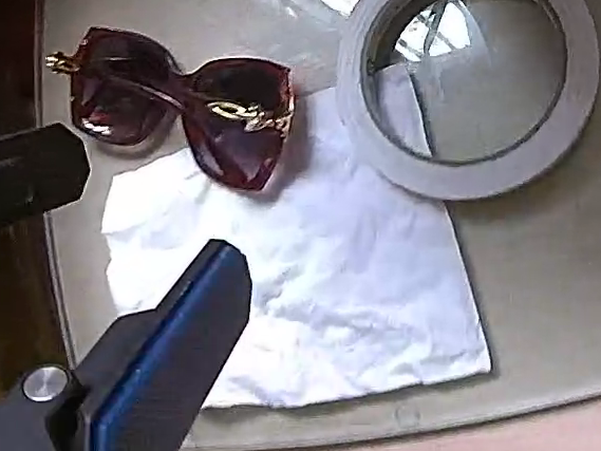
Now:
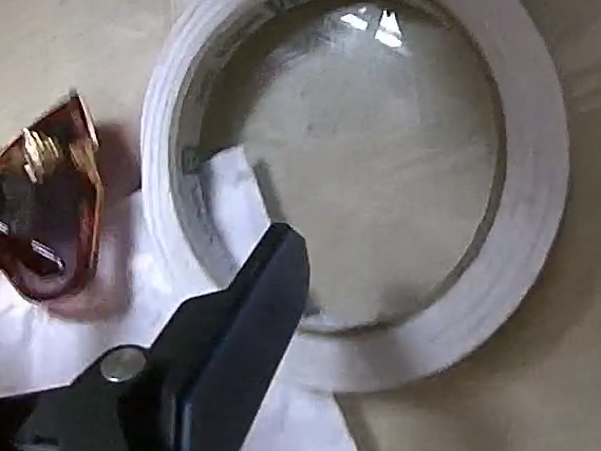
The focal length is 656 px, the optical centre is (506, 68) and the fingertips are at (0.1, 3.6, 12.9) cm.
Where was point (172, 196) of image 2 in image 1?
[361, 88]
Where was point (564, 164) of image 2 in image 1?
[596, 78]
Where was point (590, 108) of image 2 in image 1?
out of view
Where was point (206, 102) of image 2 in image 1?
[382, 35]
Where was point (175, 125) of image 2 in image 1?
[365, 47]
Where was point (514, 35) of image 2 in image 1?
[575, 9]
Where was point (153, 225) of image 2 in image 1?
[341, 107]
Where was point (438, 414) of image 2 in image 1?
[510, 221]
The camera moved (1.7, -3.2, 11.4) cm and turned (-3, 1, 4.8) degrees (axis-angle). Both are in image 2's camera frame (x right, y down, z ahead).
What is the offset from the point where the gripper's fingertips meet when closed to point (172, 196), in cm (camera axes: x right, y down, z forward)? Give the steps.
In image 1: (361, 88)
Lens distortion: too large to triangulate
Estimated depth ≈ 13.9 cm
Right of the camera ≈ -7.9 cm
Down from the camera ≈ 3.1 cm
Offset = (right, down, depth) − fingertips = (-7.9, 3.1, 13.9) − (0.1, 3.6, 12.9) = (-8.0, -0.5, 1.0) cm
If I closed now, would that point be between the fingertips? no
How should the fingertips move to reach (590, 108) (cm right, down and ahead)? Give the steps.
In image 1: out of view, so can't triangulate
Estimated depth ≈ 13.8 cm
Right of the camera = (x − centre x) × depth / focal length = (590 − 506) × 13.8 / 656 = 1.8 cm
Down from the camera = (y − centre y) × depth / focal length = (108 − 68) × 13.8 / 656 = 0.8 cm
Offset = (right, down, depth) − fingertips = (1.8, 0.8, 13.8) − (0.1, 3.6, 12.9) = (1.7, -2.8, 0.9) cm
If I closed now, would that point be between the fingertips? no
